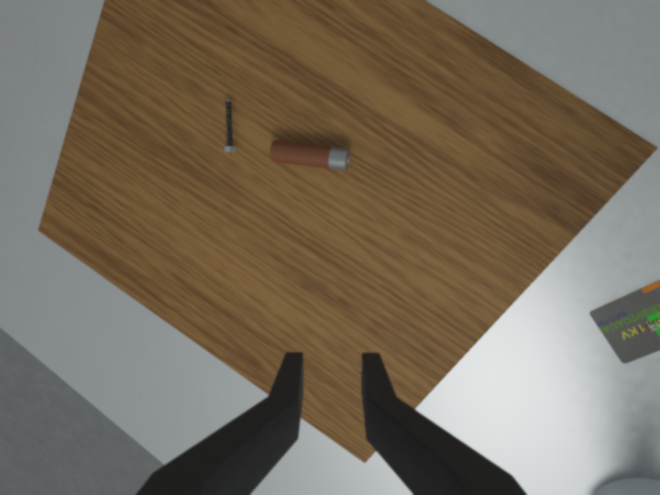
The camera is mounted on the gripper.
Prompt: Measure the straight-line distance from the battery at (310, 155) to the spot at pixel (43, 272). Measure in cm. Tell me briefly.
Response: Best guess: 36.3 cm.

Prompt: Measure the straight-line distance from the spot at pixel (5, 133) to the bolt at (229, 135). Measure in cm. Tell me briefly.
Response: Best guess: 26.5 cm.

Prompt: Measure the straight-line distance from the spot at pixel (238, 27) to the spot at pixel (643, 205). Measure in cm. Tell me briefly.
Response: Best guess: 34.0 cm.

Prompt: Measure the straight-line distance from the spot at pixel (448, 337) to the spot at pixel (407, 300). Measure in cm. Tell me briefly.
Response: Best guess: 5.0 cm.

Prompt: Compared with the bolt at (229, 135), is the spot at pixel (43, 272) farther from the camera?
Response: Yes

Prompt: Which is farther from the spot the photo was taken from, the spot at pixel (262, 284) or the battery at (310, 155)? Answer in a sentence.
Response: The spot at pixel (262, 284) is the more distant one.

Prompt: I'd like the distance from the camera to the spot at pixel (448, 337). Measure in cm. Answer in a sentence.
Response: That's 38.9 cm.

